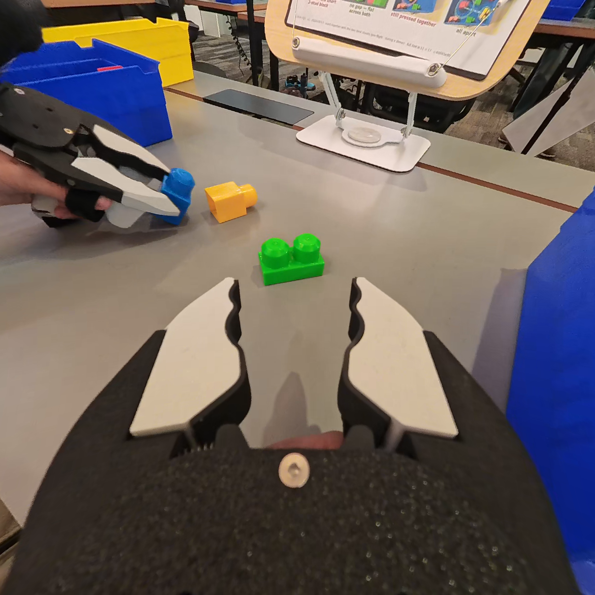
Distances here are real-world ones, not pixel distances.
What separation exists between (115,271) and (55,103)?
158 millimetres

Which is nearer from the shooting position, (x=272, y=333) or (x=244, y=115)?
(x=272, y=333)

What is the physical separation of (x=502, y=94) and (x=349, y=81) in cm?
244.4

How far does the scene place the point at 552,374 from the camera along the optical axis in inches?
6.18

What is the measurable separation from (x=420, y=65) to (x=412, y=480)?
414 mm

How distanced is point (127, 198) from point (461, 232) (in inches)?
15.21

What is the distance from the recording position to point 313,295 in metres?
0.252

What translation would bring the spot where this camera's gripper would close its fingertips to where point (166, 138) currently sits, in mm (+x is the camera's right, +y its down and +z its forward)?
(-233, -273, 301)

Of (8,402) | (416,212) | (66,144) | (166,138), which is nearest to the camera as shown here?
(8,402)

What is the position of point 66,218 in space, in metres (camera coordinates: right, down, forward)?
(-0.276, -0.094, 0.299)

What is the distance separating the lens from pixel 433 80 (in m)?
0.299

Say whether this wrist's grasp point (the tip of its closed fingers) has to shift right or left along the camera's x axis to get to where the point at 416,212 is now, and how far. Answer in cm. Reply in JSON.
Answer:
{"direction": "right", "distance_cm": 16.7}

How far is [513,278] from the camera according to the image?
277 mm

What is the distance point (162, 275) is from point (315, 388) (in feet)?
0.630

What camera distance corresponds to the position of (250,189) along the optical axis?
1.030ft

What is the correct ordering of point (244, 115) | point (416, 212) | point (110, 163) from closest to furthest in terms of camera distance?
point (110, 163) < point (416, 212) < point (244, 115)

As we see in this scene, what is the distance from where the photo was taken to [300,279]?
262 mm

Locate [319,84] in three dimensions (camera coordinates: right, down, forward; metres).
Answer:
(0.282, -2.675, 3.139)

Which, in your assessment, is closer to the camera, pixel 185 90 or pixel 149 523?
pixel 149 523

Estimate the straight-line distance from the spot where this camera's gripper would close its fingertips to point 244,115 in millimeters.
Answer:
559

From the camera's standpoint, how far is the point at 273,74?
2.474m

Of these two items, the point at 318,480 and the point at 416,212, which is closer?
the point at 318,480

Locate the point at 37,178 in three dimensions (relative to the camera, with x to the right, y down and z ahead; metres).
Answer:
(-0.232, -0.107, 0.223)

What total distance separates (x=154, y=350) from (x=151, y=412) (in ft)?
0.076

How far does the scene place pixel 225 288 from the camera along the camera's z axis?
113 mm

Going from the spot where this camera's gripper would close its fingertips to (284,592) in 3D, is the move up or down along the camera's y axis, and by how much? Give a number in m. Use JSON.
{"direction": "down", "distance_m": 0.052}

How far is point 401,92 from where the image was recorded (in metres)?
1.320
